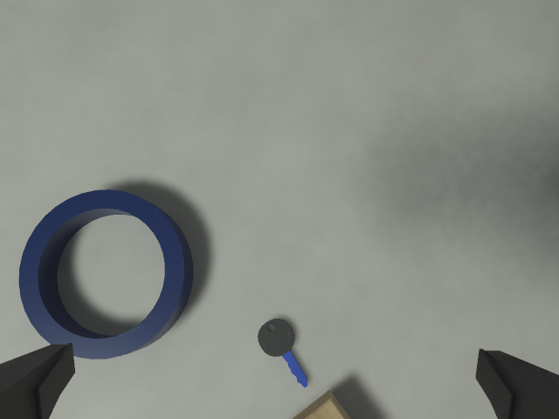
Q: How far is the key at (x=281, y=346) away from the surface at (x=288, y=316)? Tell me briefly.
A: ~1.8 centimetres
Q: depth from camera for the key at (x=281, y=346)
Tell me briefly.
A: 31.4 centimetres, roughly.
Q: For this image, determine the depth of the surface at (x=99, y=182). Answer in a sentence.
A: Its depth is about 34.1 centimetres.
Q: how far apart the surface at (x=238, y=368) and the surface at (x=357, y=248)
Tell me briefly.
A: roughly 10.4 centimetres
Q: Along the viewing direction, how far away is the surface at (x=238, y=368)? Answer in a sentence.
A: Its depth is about 31.7 centimetres.
